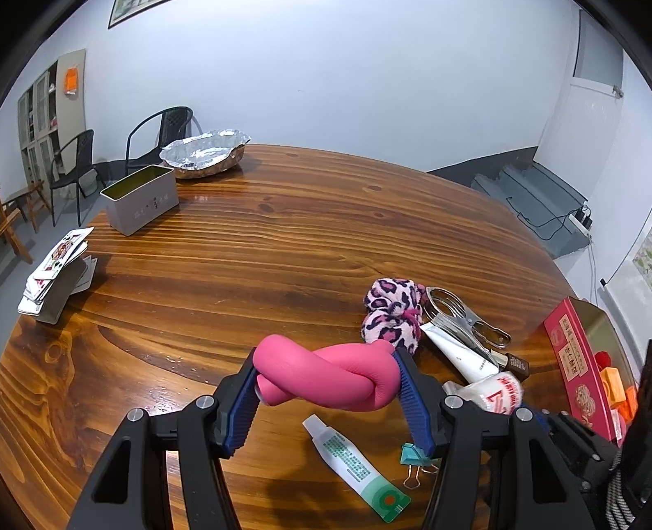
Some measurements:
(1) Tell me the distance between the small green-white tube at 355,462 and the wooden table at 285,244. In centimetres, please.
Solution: 23.6
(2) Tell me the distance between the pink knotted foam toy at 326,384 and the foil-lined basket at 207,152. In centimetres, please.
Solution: 58.6
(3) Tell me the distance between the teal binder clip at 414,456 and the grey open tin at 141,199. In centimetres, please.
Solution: 41.0
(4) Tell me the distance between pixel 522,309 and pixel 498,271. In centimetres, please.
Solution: 7.9
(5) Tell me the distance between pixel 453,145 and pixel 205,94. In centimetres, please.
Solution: 185.5
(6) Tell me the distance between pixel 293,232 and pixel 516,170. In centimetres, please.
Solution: 207.9
